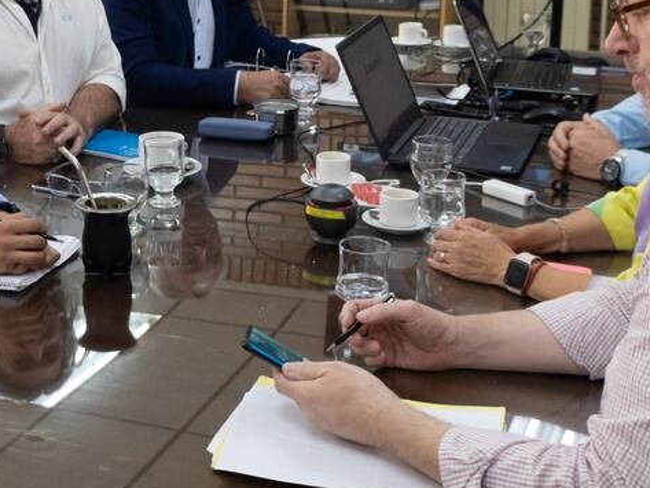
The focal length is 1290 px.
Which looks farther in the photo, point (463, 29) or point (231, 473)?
point (463, 29)

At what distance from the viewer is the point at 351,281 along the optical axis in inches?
81.3

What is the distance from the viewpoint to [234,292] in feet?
6.80

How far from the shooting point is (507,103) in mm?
3387

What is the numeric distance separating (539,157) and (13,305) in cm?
138

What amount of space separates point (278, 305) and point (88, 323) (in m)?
0.30

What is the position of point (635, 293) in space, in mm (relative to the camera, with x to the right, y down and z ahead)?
(408, 63, 1792)

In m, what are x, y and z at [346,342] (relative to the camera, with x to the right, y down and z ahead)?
(0.03, 0.14, 1.85)

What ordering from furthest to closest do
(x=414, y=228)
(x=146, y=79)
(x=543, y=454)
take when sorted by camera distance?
(x=146, y=79)
(x=414, y=228)
(x=543, y=454)

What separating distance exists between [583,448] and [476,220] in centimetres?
92

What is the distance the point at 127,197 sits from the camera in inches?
85.2

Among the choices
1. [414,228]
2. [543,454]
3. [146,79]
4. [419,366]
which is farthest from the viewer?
[146,79]

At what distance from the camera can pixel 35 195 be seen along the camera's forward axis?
255 cm

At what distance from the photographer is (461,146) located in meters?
2.91

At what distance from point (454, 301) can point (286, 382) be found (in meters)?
0.53

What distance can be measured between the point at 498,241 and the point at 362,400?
0.69 m

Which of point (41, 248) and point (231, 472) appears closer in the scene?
point (231, 472)

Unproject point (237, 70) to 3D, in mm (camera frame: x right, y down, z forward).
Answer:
(-229, -450, 3344)

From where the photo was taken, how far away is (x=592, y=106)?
3376 mm

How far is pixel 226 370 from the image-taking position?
179 centimetres

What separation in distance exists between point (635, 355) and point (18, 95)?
2.18m

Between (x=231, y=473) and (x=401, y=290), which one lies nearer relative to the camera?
(x=231, y=473)

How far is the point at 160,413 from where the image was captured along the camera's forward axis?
1657 millimetres
